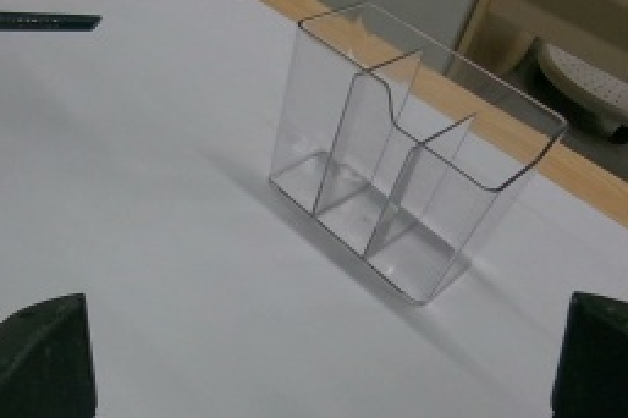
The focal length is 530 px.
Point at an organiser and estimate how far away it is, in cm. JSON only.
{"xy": [414, 140], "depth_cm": 24.2}
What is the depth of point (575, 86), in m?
1.62
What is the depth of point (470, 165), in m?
0.29
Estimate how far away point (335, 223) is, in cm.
30.8
